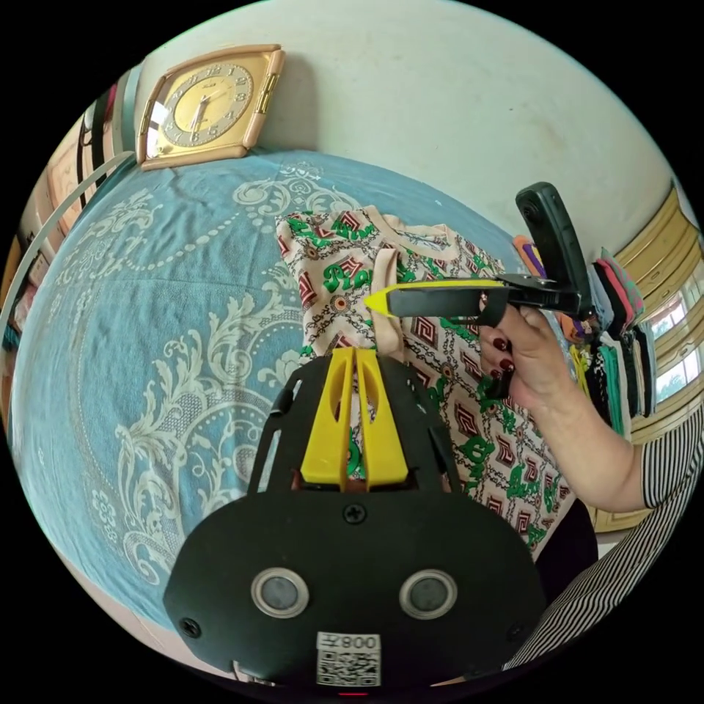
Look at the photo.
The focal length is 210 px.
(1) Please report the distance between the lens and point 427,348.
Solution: 30.7 cm.
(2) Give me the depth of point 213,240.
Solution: 27.7 cm.
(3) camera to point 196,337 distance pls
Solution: 22.1 cm.
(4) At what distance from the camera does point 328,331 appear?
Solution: 26.5 cm.
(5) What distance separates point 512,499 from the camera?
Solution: 26.6 cm.
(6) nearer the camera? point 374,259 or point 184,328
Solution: Point 184,328.
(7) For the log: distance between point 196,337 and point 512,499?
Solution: 58.9 cm.
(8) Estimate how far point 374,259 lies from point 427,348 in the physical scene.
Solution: 18.2 cm.
